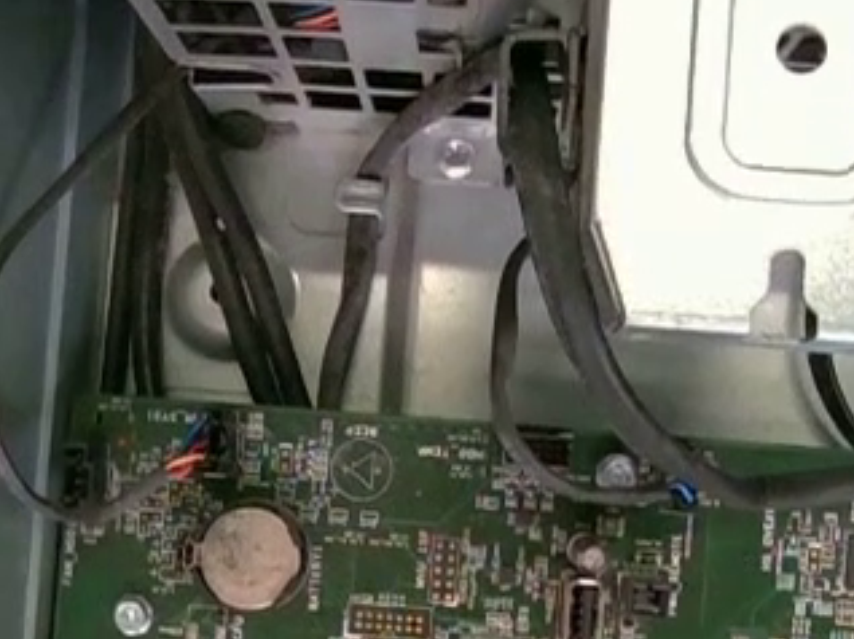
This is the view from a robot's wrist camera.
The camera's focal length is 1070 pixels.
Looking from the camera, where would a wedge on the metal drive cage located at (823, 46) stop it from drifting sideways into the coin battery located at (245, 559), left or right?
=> left
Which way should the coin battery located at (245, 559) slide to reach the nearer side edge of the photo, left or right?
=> left
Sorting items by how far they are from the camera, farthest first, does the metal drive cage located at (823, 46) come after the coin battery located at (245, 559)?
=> yes
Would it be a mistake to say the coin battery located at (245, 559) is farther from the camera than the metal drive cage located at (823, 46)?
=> no
